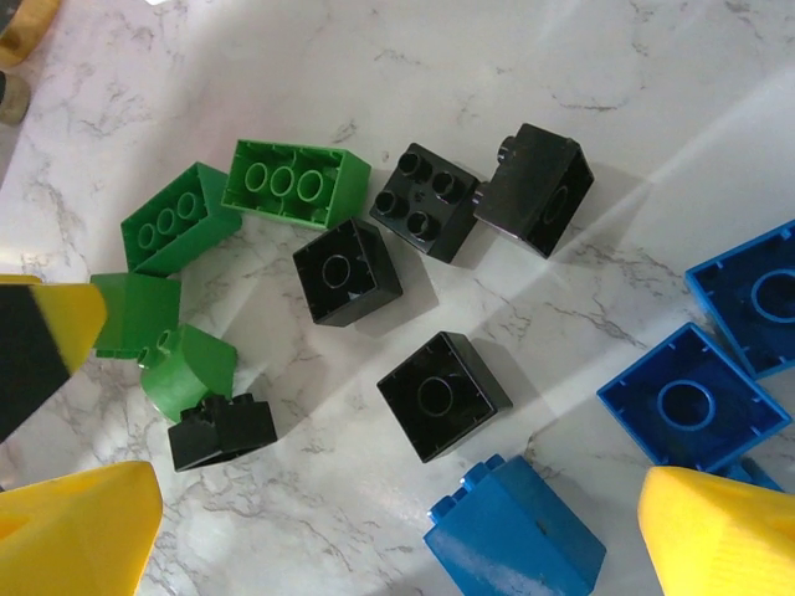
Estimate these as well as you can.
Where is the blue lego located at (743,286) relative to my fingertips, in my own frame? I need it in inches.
right: 3.5, up: 0.9, forward: 1.9
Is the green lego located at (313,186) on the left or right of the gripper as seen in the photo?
left
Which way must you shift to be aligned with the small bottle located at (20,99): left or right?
left
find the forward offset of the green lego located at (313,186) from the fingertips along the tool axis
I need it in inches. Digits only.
5.3
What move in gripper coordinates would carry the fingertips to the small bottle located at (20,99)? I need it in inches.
left: 11.6, up: 2.3, forward: 13.0
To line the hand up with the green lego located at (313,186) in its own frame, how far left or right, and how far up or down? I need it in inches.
left: 1.5, up: 1.2
